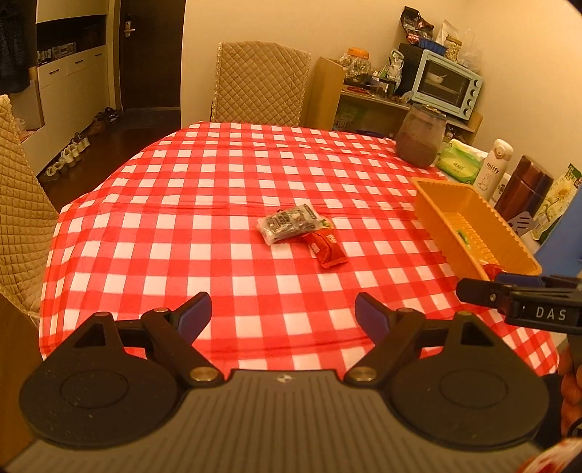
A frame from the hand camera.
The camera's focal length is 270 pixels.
<question>Is the red packet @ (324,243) found to the left or right of the orange bin @ (447,207) in this wrist-cam image?</question>
<answer>Left.</answer>
<question>Is the red packet too wide for the fingers, given they open to 6.8 cm?</question>
<answer>No.</answer>
